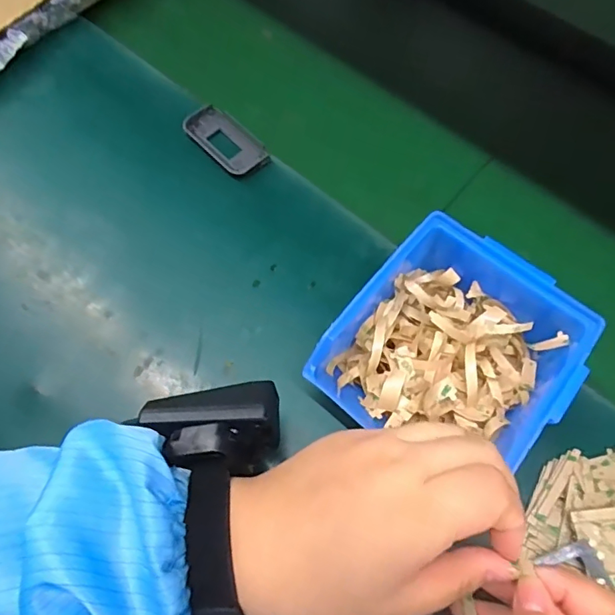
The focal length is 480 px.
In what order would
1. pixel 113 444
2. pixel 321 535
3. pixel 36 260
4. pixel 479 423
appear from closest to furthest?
pixel 321 535 → pixel 113 444 → pixel 479 423 → pixel 36 260

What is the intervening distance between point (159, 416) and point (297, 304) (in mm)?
133

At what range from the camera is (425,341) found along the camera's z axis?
29.7 centimetres

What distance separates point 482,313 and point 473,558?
156 mm

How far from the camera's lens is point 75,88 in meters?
0.420

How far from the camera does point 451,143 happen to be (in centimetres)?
43.9

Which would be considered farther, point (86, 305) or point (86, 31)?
point (86, 31)

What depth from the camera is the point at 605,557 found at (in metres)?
0.276

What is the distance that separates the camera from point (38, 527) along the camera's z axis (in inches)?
7.64

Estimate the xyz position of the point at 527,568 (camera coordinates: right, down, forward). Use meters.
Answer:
(0.098, 0.116, 0.214)

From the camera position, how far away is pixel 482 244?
303mm

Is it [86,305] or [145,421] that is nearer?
[145,421]

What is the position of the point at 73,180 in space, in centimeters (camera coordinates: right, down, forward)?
(-18.5, -10.1, 38.3)

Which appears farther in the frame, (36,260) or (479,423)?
(36,260)

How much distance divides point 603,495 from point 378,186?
0.892 feet

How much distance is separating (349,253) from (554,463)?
0.643 ft

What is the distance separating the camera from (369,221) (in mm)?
387

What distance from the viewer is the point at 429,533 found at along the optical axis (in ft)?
0.615

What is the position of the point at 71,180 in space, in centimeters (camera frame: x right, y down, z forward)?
(-18.7, -10.1, 38.3)

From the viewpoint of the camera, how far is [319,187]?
15.43 inches

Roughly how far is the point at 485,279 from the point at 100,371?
0.863 ft

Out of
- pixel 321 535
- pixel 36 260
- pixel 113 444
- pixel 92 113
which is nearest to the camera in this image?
pixel 321 535

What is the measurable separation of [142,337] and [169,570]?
0.574 ft
